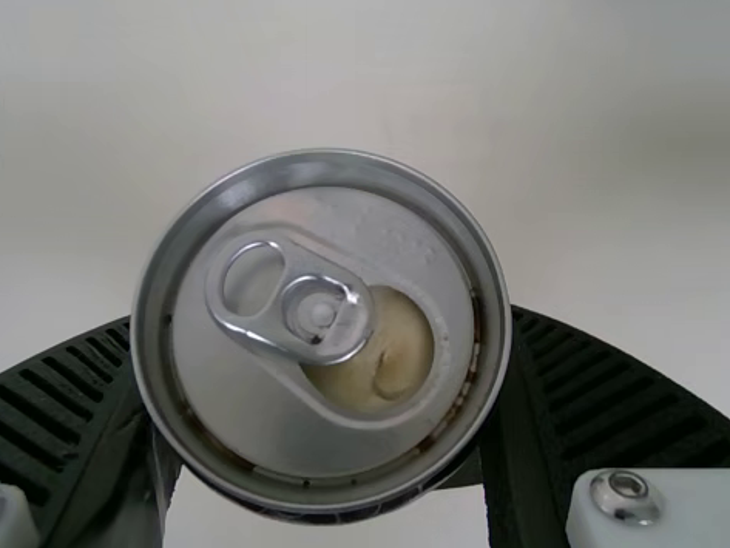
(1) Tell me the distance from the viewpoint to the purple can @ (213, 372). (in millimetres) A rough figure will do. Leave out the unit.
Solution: 101
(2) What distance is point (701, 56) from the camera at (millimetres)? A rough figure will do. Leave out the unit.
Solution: 412
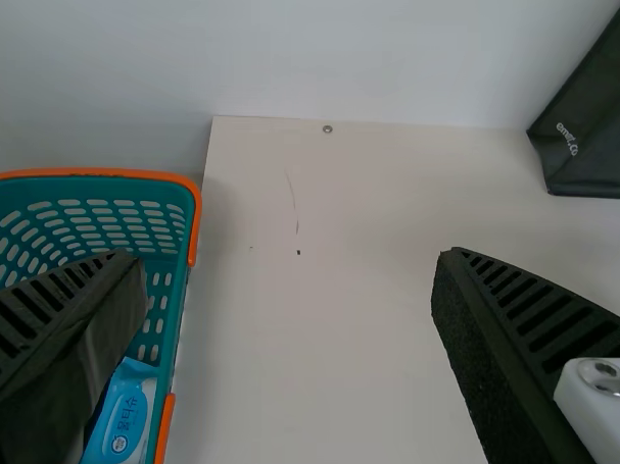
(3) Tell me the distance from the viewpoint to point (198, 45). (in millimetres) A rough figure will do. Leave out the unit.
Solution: 494
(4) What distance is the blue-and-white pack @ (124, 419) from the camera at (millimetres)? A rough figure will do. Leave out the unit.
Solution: 466
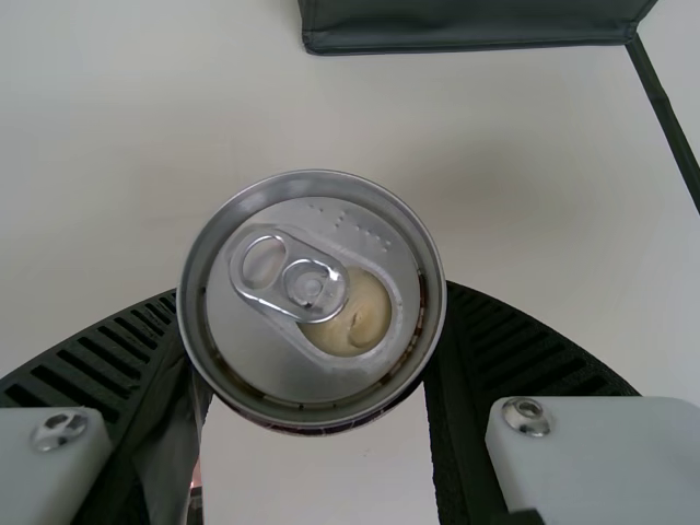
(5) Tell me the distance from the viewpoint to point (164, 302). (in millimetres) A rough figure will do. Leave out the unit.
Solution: 110
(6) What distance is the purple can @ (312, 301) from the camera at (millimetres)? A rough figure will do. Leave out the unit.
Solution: 98
